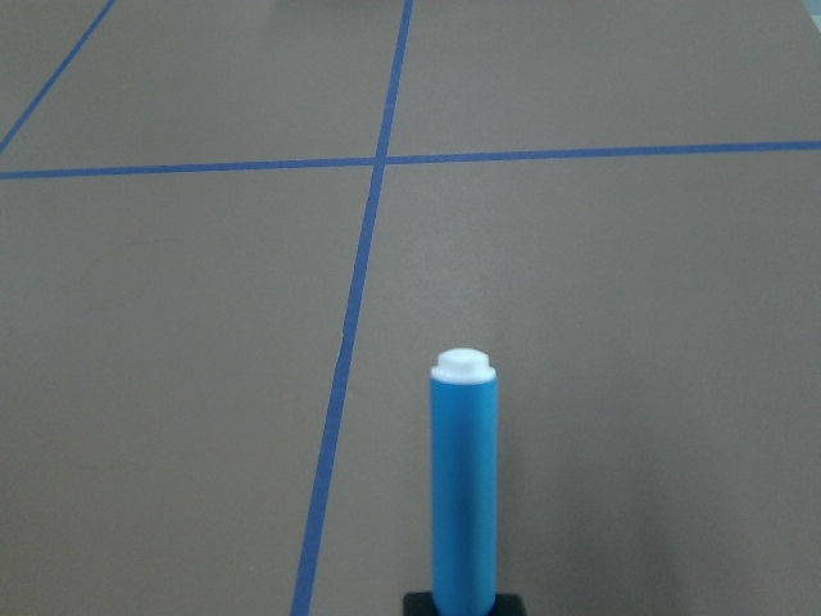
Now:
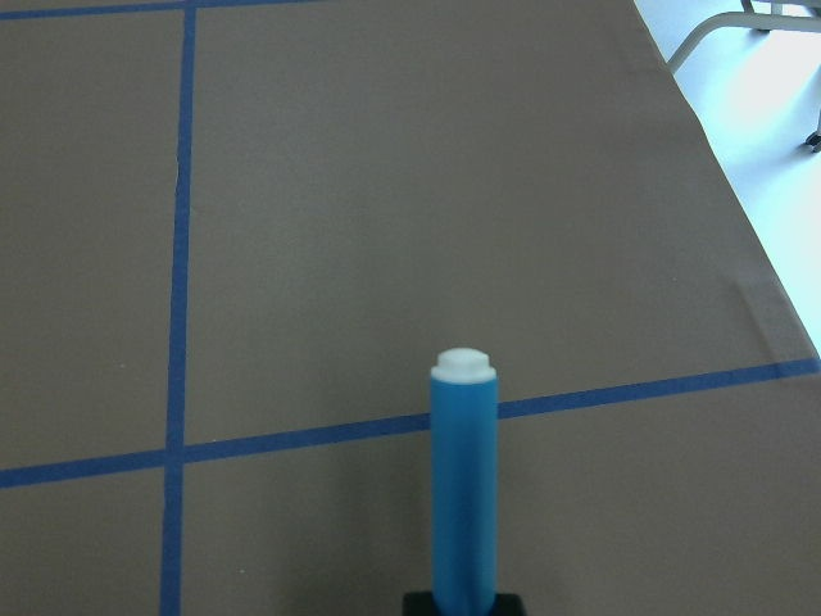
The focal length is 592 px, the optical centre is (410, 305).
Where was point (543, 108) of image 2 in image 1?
[771, 303]
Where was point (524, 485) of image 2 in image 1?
out of view
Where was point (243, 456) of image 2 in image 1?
out of view
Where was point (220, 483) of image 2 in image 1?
out of view
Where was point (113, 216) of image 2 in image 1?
[271, 387]
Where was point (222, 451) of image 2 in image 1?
out of view
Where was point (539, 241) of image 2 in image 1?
[759, 492]
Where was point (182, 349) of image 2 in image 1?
[311, 563]
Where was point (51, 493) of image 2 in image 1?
out of view
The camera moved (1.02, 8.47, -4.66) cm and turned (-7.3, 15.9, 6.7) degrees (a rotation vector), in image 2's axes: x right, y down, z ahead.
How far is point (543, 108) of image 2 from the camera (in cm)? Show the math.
In image 1: (771, 303)
Lens distortion: small
With the camera's turn undone = (771, 303) rotated by (7.3, -15.9, -6.7) degrees = (570, 202)
Parallax in y = 202 - 108 = 94 px
Pixels from centre = 202 - 305 = -103 px
Depth = (focal length · move down - pixels from centre · move ahead) / parallax = (592 · 8.47 - (-103) · (-4.66)) / 94 = (5014.24 - 479.98) / 94 = 4534.26 / 94 = 48.2 cm
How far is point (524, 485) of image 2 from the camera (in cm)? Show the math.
In image 1: out of view, so can't triangulate
Depth by eye ≈ 33.6 cm
